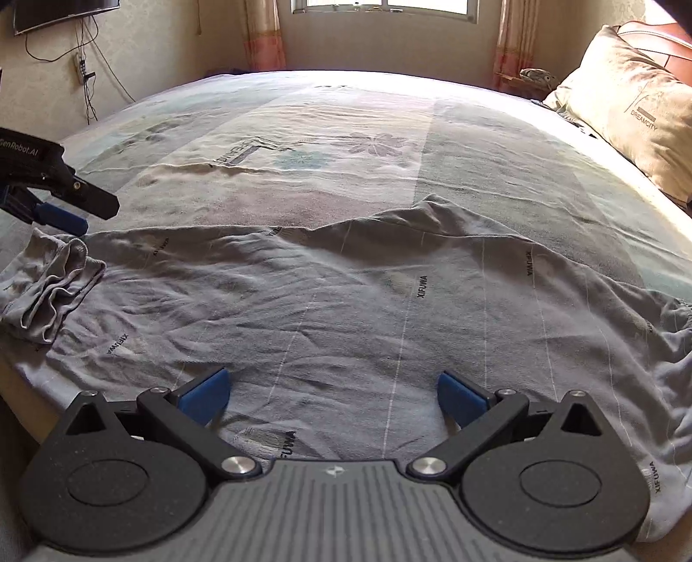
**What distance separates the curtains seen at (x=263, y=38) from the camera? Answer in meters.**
1.911

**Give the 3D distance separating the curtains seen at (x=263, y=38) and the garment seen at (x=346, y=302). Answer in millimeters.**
2636

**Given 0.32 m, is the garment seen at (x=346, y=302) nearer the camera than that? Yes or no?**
yes

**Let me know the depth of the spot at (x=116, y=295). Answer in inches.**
7.3

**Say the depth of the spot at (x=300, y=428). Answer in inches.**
5.1

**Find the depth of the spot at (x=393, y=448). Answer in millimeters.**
122

